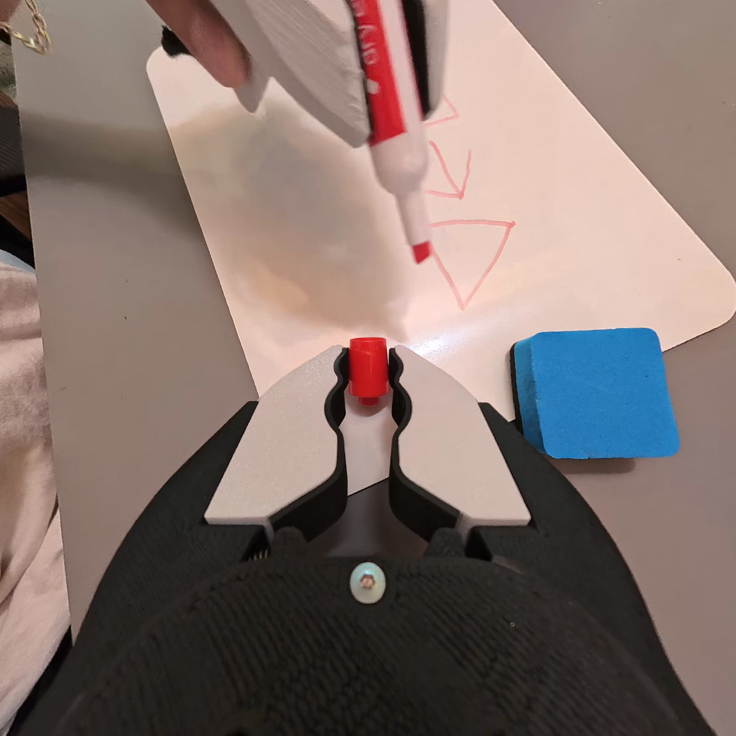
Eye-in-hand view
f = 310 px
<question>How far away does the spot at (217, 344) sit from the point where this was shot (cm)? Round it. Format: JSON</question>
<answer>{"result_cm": 16}</answer>
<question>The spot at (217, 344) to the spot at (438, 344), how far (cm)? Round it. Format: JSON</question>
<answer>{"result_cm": 11}</answer>
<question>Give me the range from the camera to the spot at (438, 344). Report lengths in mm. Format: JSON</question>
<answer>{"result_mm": 149}</answer>
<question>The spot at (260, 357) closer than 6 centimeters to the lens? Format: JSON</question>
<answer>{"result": false}</answer>
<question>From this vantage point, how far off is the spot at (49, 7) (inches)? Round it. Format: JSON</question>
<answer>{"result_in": 9}</answer>
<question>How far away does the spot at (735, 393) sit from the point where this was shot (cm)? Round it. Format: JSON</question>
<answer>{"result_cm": 14}</answer>
